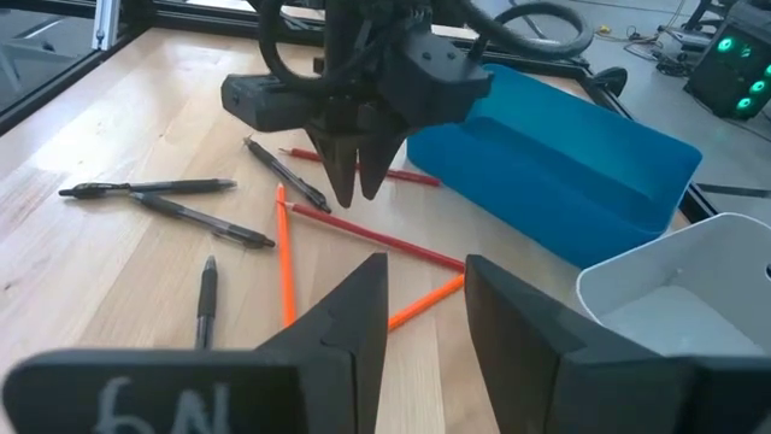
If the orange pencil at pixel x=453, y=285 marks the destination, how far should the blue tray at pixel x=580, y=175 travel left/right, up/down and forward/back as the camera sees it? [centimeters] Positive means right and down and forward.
[-17.4, +10.3, -14.2]

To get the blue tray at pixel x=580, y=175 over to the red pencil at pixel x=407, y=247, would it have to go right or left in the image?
left

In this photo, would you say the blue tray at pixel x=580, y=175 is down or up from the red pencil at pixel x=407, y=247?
up

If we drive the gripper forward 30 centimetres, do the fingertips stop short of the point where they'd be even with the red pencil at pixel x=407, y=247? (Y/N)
N

